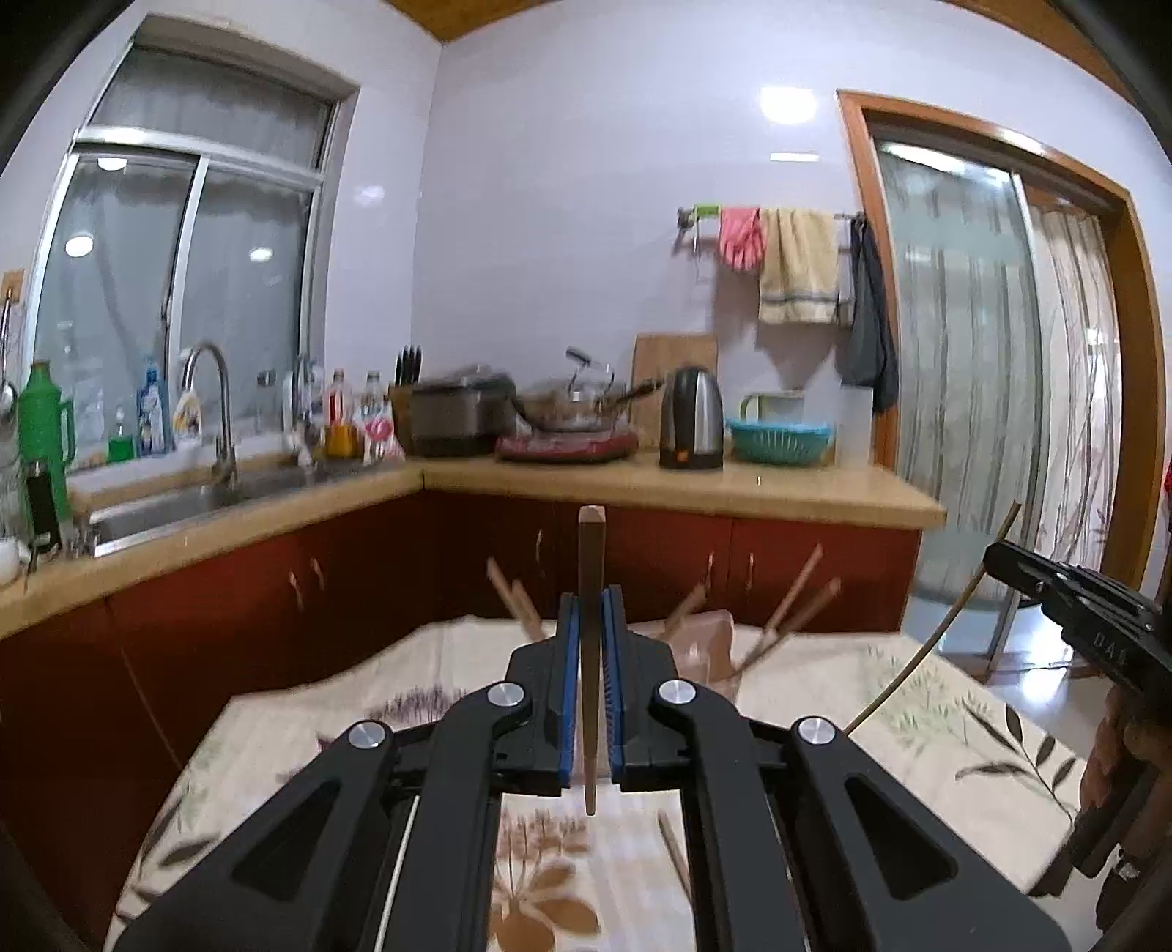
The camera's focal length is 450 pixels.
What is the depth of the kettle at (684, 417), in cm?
100.9
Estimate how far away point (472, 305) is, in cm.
153.9
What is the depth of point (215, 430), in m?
0.955
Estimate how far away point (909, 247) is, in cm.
113.2
